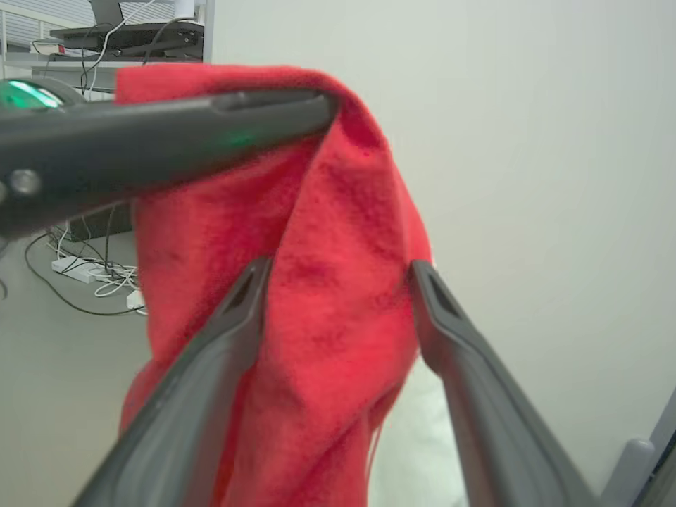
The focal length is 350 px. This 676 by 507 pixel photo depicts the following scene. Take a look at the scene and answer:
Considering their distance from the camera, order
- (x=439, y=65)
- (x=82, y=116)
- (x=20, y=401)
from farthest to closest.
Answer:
(x=20, y=401) > (x=439, y=65) > (x=82, y=116)

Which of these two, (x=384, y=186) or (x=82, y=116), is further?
(x=384, y=186)

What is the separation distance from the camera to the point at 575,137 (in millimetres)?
490

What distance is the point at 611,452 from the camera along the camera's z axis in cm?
56.3

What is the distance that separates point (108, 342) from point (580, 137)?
3.888 ft

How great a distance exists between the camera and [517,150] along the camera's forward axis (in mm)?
528

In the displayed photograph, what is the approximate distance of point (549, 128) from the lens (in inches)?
19.73

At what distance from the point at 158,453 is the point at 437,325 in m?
0.059

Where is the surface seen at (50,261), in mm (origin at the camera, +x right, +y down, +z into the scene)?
(-1175, 33, 1392)

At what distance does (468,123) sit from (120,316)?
112.6 cm

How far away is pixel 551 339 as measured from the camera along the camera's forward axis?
1.859ft

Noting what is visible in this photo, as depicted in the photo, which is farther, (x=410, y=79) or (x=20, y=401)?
(x=20, y=401)

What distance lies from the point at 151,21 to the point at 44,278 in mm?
982

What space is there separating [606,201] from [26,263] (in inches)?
73.28

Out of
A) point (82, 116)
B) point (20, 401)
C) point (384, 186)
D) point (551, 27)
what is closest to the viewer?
point (82, 116)

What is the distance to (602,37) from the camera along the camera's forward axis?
1.468 ft

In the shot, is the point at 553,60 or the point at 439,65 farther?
the point at 439,65

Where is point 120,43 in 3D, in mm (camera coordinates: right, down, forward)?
(-630, -609, 978)

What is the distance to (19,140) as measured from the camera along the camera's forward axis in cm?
5.9

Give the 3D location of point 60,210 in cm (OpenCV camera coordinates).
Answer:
(-5.4, -0.8, 6.6)

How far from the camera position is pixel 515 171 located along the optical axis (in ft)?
1.754

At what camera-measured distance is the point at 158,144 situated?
0.221 feet

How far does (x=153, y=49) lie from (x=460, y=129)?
0.863 m
